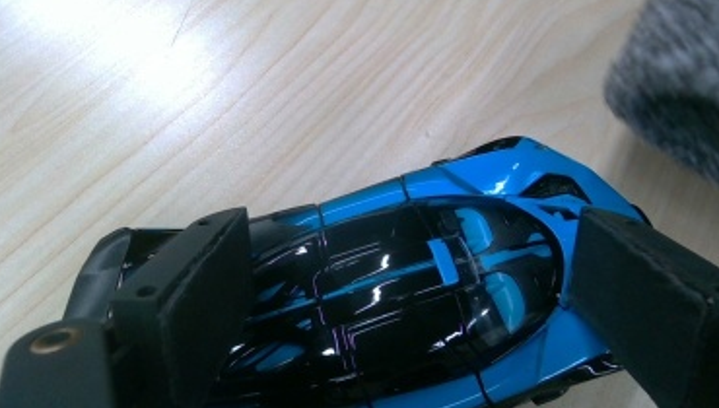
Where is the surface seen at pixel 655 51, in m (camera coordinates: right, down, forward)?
(0.066, -0.034, 0.091)

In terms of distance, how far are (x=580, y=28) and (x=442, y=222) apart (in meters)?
0.127

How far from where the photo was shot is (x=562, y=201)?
106mm

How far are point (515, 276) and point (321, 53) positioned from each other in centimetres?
12.6

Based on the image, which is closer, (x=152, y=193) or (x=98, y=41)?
(x=152, y=193)

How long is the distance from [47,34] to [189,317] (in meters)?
0.204

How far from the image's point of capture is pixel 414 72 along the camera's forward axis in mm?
170

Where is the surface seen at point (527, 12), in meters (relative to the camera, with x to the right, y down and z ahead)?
(0.073, -0.083, 0.181)

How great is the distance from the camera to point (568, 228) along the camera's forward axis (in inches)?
3.99

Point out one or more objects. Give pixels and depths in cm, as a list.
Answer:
- table (86,32): 19.9 cm

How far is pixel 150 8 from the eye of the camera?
20.3 cm

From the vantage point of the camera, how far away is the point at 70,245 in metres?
0.147

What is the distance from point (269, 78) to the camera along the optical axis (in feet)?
0.575

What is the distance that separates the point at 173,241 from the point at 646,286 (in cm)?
8.2

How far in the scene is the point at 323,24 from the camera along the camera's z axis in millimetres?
188

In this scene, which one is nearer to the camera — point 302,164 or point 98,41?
point 302,164

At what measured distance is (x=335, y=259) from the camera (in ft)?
0.299
